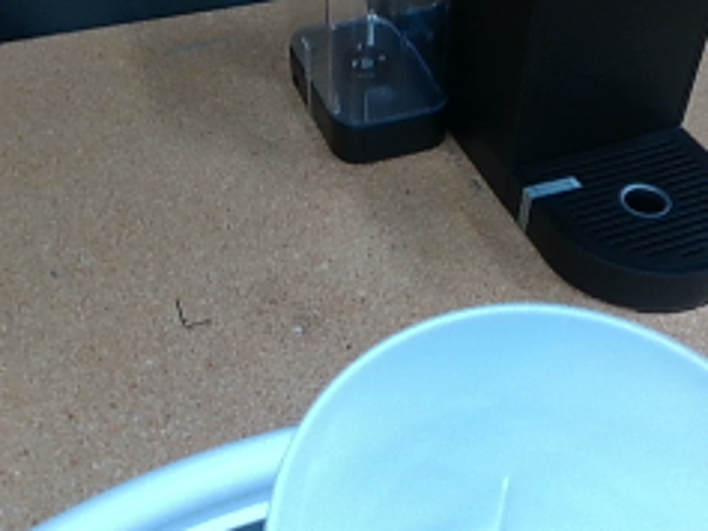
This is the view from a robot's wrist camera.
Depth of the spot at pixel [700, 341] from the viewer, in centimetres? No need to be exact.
46 centimetres
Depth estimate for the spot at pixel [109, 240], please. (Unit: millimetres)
519 millimetres
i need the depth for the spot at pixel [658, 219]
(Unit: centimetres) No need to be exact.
49 centimetres
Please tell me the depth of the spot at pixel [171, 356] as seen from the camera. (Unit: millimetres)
459 millimetres
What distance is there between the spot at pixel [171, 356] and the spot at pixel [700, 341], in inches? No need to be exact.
11 inches
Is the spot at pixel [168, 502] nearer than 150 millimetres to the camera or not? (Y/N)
N
